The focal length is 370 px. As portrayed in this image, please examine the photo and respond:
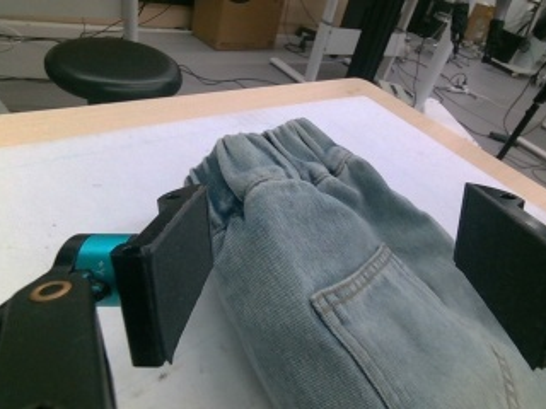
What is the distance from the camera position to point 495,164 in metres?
0.492

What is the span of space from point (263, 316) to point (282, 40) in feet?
9.619

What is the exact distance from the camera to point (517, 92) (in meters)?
3.276

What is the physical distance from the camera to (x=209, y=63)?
83.79 inches

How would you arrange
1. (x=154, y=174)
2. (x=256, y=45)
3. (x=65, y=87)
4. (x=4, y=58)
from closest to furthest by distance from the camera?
(x=154, y=174) < (x=65, y=87) < (x=4, y=58) < (x=256, y=45)

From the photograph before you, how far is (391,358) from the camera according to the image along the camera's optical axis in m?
0.154

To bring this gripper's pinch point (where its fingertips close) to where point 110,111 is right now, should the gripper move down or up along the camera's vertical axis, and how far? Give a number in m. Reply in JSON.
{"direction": "up", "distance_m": 0.092}

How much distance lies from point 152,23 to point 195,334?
2495 millimetres

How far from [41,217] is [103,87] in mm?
714

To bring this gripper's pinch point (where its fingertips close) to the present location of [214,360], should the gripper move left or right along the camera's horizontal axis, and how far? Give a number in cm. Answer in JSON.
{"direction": "left", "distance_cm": 4.9}

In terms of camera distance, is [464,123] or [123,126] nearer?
[123,126]

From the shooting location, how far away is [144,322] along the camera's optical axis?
0.072 meters

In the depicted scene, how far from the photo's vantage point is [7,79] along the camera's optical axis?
5.082 ft

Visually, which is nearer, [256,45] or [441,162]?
[441,162]

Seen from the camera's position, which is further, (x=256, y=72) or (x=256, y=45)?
(x=256, y=45)

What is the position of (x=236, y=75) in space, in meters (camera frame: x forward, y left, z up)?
(2.095, 0.201, 0.726)

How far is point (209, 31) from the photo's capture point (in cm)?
232.5

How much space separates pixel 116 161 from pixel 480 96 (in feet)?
10.891

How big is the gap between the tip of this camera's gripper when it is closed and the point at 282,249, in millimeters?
60

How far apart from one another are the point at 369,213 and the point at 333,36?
6.633 feet

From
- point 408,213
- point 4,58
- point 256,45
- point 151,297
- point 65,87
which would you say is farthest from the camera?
point 256,45

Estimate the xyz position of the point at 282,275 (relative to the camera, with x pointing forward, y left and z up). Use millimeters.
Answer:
(162, -5, -31)

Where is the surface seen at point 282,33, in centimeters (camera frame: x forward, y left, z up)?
(275.9, -7.6, 128.7)

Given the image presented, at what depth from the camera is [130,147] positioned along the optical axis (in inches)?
12.21

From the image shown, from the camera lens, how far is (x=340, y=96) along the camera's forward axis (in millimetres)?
541

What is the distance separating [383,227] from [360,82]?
45.3 cm

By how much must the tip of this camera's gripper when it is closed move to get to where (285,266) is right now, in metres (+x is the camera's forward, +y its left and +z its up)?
(0.052, 0.013, -0.021)
